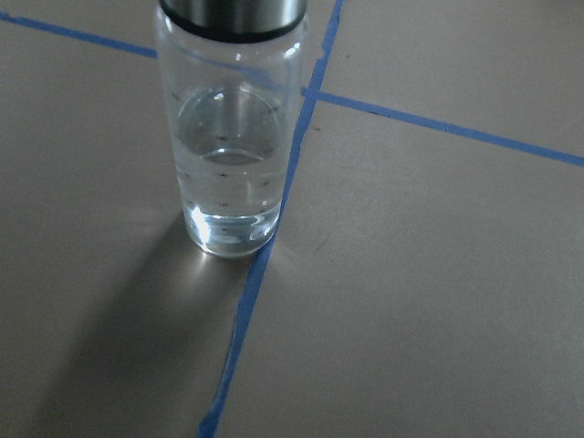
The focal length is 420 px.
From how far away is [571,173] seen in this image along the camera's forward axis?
33.4cm

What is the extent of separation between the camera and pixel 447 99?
0.362m

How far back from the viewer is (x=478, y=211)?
0.304 m

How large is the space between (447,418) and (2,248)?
0.271 m

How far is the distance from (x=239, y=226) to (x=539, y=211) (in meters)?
0.226

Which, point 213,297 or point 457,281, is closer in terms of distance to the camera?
point 213,297

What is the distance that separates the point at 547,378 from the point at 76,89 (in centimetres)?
37.4

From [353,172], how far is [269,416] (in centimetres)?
17.3

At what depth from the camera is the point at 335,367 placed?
235 millimetres

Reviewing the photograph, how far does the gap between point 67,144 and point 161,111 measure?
0.226 feet

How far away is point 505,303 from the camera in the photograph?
10.59 inches

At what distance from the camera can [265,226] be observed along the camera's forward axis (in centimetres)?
24.8

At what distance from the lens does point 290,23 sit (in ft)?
0.570

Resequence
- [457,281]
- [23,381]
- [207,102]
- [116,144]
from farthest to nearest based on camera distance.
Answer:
1. [116,144]
2. [457,281]
3. [23,381]
4. [207,102]

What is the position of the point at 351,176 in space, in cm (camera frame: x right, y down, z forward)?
(4.3, -3.0, 30.6)

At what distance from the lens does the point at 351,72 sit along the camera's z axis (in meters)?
0.365

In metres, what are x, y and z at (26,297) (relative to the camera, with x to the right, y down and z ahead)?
(-0.149, 0.044, 0.235)

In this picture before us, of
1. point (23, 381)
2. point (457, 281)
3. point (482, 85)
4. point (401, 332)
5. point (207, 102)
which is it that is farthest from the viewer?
point (482, 85)

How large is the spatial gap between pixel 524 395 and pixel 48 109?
1.191 feet

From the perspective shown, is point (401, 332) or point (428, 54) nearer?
point (401, 332)

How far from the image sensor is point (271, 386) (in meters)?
0.226

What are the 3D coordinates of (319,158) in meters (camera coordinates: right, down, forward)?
(0.020, -0.044, 0.311)
